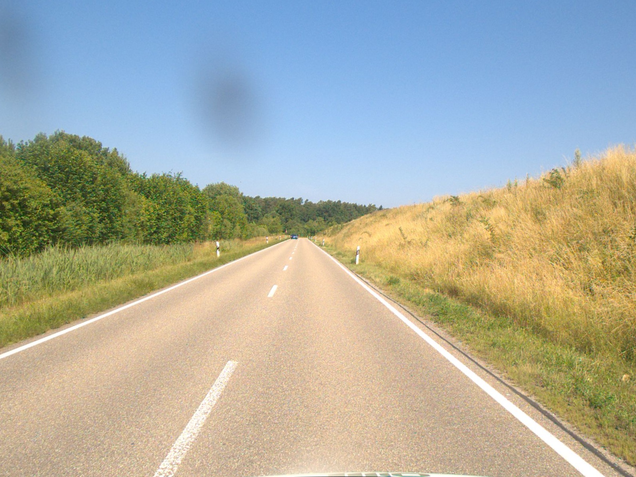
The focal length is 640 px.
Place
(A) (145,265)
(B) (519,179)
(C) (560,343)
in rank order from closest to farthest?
(C) (560,343) < (A) (145,265) < (B) (519,179)

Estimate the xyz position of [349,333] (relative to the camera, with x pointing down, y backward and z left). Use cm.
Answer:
(144, -1019, -50)

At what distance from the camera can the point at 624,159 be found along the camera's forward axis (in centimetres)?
2096

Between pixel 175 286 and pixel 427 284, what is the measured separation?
7997mm

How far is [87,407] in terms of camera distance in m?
5.81

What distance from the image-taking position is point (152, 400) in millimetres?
6003

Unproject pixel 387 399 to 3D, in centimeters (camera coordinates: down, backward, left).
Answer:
(149, -620, -68)

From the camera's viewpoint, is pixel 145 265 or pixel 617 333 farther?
pixel 145 265

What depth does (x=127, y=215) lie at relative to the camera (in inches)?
1740

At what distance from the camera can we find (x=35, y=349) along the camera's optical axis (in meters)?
8.62

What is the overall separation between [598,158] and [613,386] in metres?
20.2

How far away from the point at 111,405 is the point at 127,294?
919cm

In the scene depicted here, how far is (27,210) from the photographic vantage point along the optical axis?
27.8m

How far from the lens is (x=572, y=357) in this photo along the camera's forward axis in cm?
773

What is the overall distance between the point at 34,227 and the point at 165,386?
24.8 m

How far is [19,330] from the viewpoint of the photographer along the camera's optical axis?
940 cm

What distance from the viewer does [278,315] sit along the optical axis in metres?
12.4

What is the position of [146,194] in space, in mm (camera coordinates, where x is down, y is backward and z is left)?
(-3349, -51916, 13656)

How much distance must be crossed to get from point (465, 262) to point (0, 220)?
18091mm

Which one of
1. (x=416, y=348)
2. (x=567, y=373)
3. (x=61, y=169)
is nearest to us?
(x=567, y=373)

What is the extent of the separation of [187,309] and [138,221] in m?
35.2

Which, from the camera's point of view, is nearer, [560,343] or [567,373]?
[567,373]

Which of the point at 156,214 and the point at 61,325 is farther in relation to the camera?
the point at 156,214
